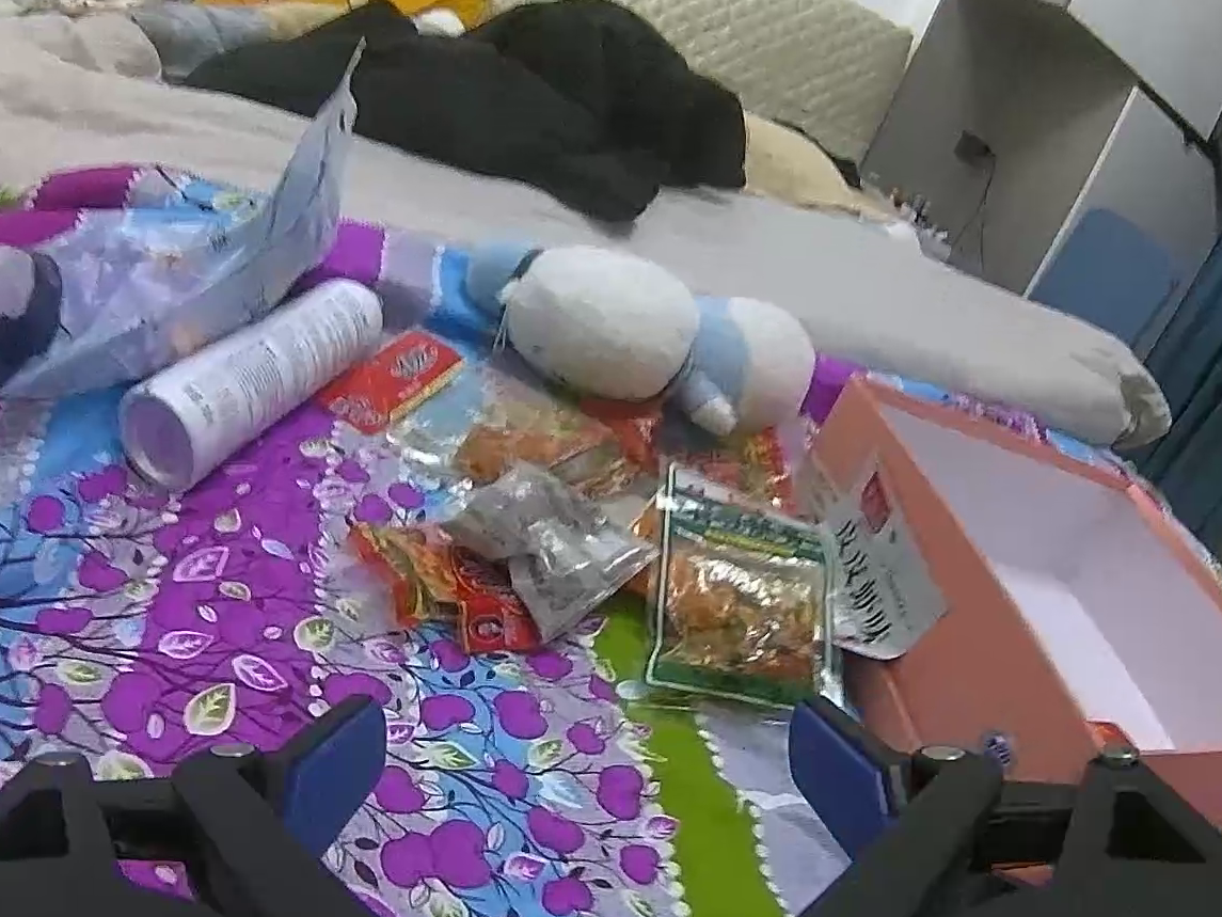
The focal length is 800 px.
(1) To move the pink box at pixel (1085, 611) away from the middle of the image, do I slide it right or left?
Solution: right
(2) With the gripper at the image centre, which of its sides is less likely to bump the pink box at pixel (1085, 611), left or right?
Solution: left
